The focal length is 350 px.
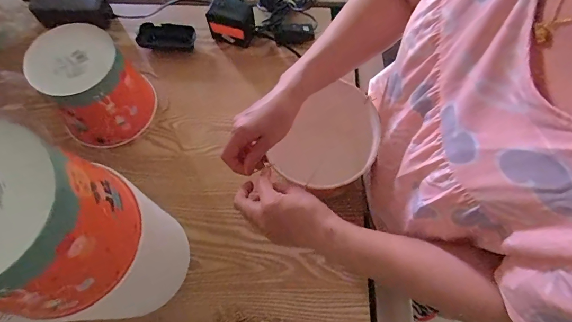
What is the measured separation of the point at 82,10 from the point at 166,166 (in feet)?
1.198

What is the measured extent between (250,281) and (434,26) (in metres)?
0.413

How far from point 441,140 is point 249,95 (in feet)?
1.370

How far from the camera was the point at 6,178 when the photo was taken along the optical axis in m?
0.256

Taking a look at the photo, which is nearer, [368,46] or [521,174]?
[521,174]

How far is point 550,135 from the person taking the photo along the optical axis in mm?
222

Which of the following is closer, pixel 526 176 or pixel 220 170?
pixel 526 176

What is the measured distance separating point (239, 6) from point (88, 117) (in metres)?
0.327

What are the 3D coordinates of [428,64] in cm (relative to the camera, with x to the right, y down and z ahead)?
(13.3, -9.0, 32.8)

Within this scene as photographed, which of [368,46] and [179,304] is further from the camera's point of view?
[179,304]

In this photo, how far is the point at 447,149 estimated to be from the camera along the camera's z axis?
1.001 feet

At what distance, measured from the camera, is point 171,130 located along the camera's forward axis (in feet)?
2.043

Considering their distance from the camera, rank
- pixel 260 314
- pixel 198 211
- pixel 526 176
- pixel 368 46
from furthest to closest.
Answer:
pixel 198 211
pixel 260 314
pixel 368 46
pixel 526 176

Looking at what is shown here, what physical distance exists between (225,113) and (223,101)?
2.4cm

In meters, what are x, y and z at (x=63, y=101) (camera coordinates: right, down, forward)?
(-0.316, -0.083, 0.502)

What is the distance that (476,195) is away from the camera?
28.1 cm

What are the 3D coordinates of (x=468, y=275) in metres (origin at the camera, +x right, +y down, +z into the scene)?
(0.179, 0.113, 0.337)

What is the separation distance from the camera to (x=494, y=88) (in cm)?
26.2

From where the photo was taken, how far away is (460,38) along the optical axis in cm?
28.9

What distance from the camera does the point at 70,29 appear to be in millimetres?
548

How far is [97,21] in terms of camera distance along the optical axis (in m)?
0.704

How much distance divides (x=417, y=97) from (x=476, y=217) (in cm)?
12.8

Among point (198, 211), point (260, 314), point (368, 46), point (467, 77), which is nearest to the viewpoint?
point (467, 77)
